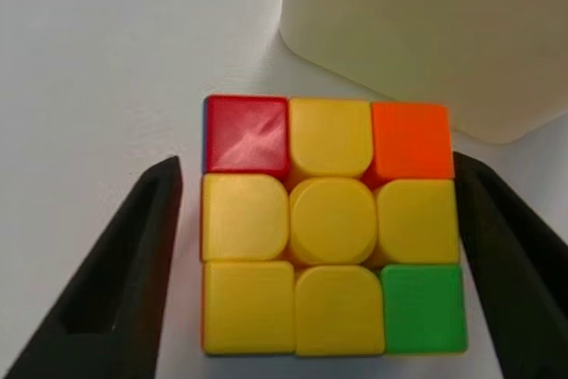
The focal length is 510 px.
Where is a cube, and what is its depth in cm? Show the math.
Pixel: (421, 287)
Edge pixels: (422, 265), (425, 353)
Span in pixels = √((425 − 422)² + (353 − 265)²) = 88 px
Physical span ≈ 1.7 cm
Depth = focal length × physical span ÷ span in pixels = 510 × 1.7 ÷ 88 = 9.9 cm
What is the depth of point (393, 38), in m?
0.140
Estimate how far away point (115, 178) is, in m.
0.161
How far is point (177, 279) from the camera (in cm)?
15.5
